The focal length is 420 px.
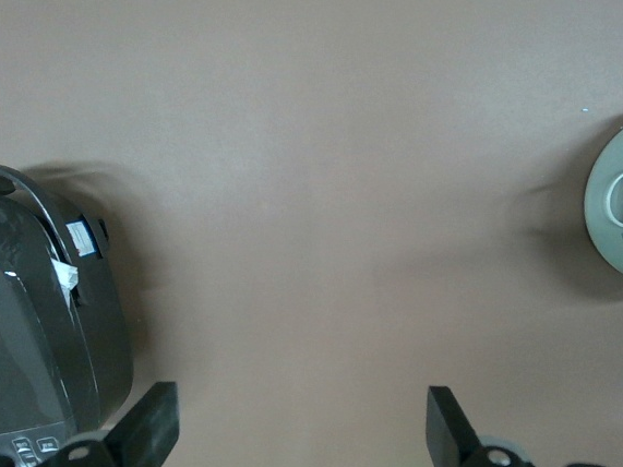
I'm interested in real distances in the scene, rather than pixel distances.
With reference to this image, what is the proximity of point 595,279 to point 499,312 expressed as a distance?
151 mm

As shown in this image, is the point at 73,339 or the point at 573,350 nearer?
the point at 73,339

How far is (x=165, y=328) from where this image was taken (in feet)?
2.173

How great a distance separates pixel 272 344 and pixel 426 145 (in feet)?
1.237

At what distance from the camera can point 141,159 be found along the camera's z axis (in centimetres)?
62.8

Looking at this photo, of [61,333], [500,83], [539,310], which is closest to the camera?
[61,333]

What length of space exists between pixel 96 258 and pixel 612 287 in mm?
746

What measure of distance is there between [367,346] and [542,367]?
278 mm

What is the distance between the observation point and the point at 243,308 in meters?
0.650

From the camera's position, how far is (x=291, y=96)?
603 mm

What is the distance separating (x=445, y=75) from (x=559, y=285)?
353 mm

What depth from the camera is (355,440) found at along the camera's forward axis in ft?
2.204

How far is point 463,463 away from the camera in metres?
0.110

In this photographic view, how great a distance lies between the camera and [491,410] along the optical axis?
2.138ft

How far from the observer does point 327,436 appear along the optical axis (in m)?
0.673

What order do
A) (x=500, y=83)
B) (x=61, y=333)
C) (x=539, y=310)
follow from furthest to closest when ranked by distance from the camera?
1. (x=539, y=310)
2. (x=500, y=83)
3. (x=61, y=333)

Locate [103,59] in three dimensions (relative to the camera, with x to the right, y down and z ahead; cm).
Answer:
(-29.2, -24.4, 61.1)

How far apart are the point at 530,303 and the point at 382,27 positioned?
0.457 m

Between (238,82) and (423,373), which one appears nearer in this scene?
(238,82)

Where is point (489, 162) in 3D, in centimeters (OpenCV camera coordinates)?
(25.6, -10.3, 60.0)

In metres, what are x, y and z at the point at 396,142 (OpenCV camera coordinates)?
(0.121, -0.129, 0.603)

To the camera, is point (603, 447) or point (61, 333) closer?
point (61, 333)

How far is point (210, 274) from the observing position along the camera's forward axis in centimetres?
64.6
